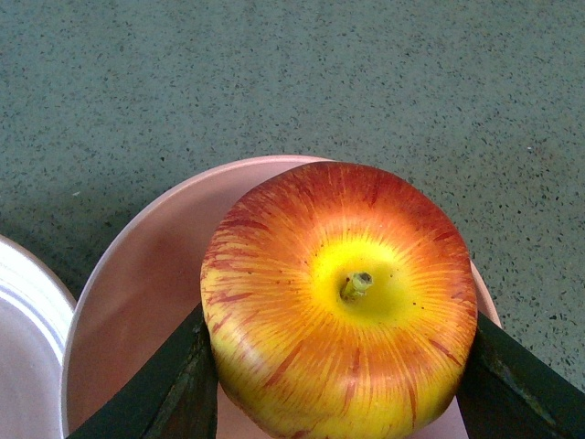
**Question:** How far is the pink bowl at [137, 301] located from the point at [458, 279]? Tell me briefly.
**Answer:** 0.099 m

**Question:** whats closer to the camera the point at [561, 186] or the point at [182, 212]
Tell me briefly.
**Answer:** The point at [182, 212] is the nearer one.

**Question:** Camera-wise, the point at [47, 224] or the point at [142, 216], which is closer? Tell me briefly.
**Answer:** The point at [142, 216] sits closer.

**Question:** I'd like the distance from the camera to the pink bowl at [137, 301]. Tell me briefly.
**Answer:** Maybe 0.121 m.

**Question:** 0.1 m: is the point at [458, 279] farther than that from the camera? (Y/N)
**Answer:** N.

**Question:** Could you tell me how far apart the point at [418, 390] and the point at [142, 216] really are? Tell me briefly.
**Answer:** Roughly 0.095 m.

